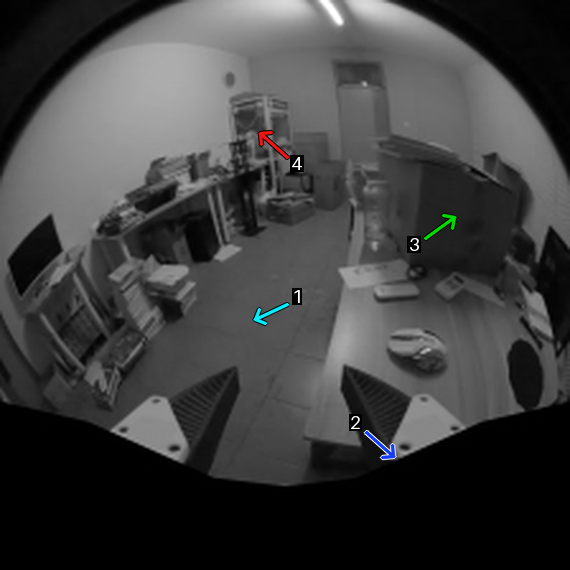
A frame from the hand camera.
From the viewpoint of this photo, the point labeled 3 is 44.8 centimetres away.
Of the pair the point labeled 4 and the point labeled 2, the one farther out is the point labeled 4.
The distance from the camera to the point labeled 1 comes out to 147.2 centimetres.
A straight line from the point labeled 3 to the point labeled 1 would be 128.3 centimetres long.
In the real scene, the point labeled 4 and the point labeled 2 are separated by 366.2 centimetres, point to point.
